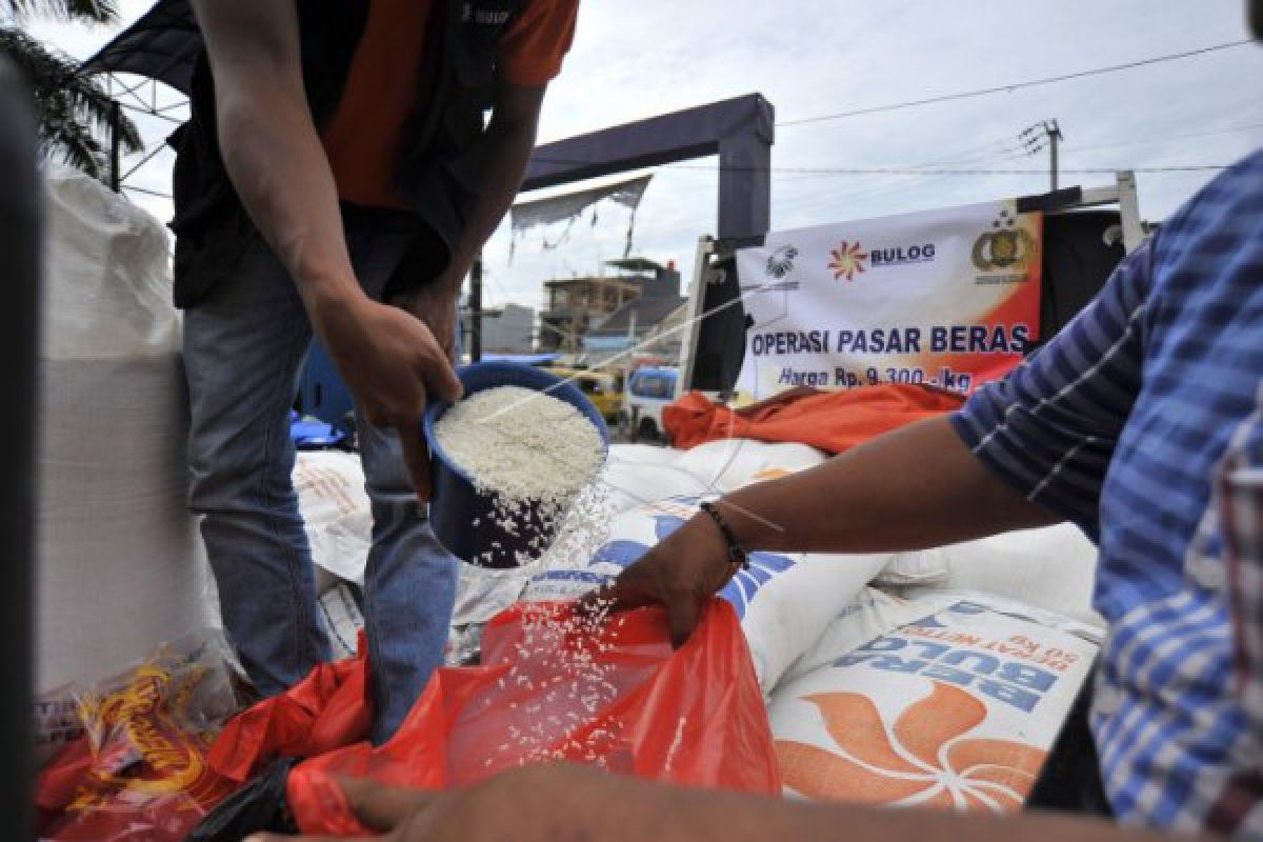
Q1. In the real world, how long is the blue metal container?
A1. 20.5 cm

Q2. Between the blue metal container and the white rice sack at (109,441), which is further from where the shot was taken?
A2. the white rice sack

